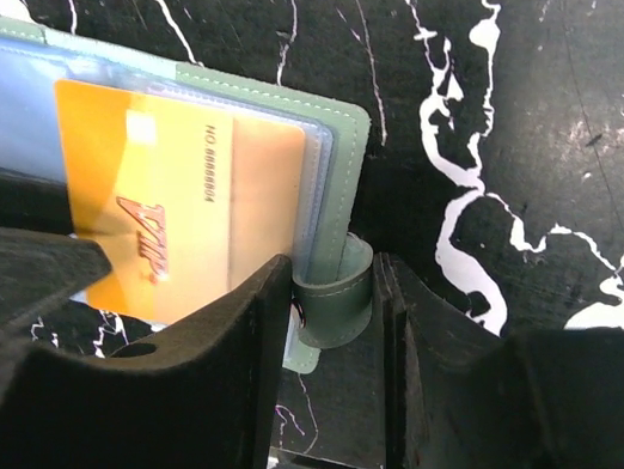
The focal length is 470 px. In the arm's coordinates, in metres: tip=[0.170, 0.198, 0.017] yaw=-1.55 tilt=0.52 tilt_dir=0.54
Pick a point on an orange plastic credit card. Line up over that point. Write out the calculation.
Orange plastic credit card: pixel (182, 187)
Spot straight below the gripper: (331, 262)
Gap right in the image ≈ -0.045 m
Gap up in the image ≈ 0.024 m
Image right, in the arm's axes = (cos(yaw), sin(yaw)) = (cos(-1.55), sin(-1.55)) = (0.021, -1.000)
Image up, in the arm's axes = (-sin(yaw), cos(yaw)) = (1.000, 0.021)
Move = gap right × image right + gap up × image up = -0.045 × (0.021, -1.000) + 0.024 × (1.000, 0.021) = (0.023, 0.046) m
New position = tip + move = (0.170, 0.198) + (0.023, 0.046) = (0.193, 0.244) m
Length of the move = √(0.023² + 0.046²) = 0.051 m
Lined up before moving (within 0.02 m)? 0.051 ≥ 0.02, so no
